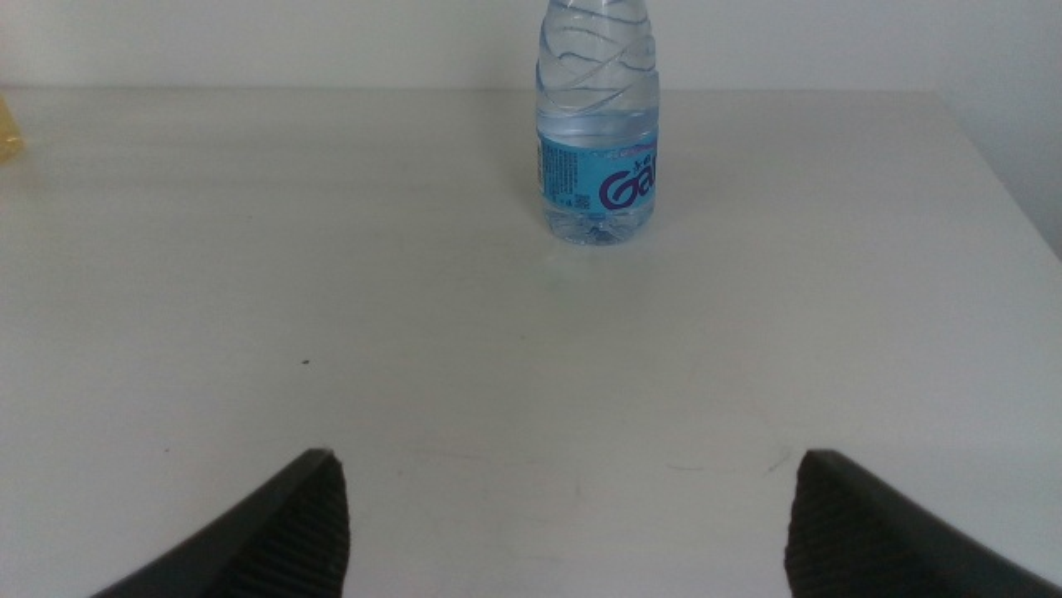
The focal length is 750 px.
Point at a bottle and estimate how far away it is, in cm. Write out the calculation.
Position in the image: (599, 80)
Endpoints: (536, 122), (657, 122)
Size in pixels = 657 - 536 = 121 px
Physical size ~ 6.5 cm
Depth = focal length * physical size / size in pixels = 750 * 6.5 / 121 = 40.3 cm
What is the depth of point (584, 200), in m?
0.411
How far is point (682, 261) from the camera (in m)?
0.410
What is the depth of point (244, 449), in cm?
31.4
